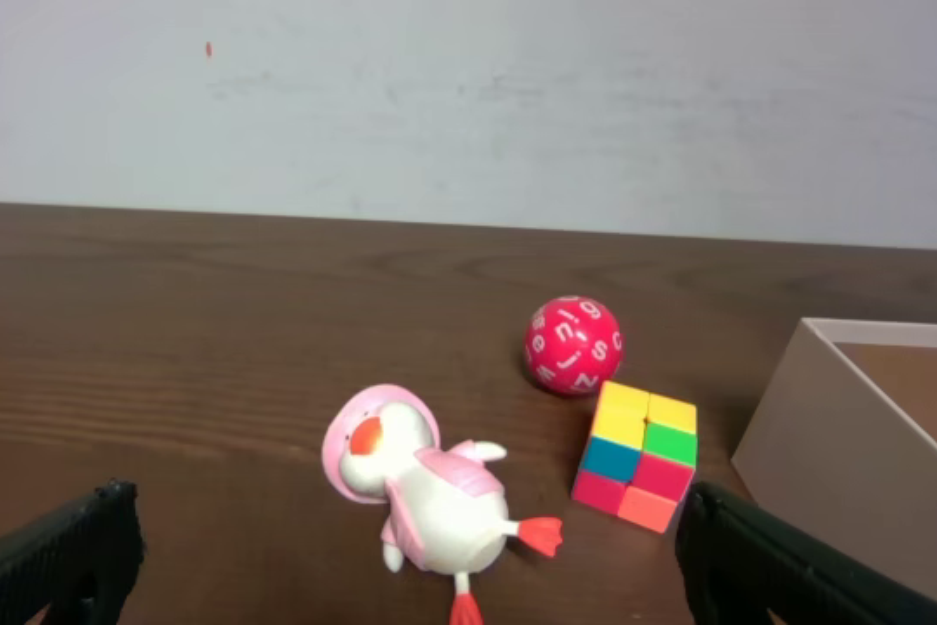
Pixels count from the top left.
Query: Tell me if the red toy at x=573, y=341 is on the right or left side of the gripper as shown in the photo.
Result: Right.
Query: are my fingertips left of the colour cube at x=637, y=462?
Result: Yep.
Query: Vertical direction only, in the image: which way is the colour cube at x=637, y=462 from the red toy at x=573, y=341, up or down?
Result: Down.
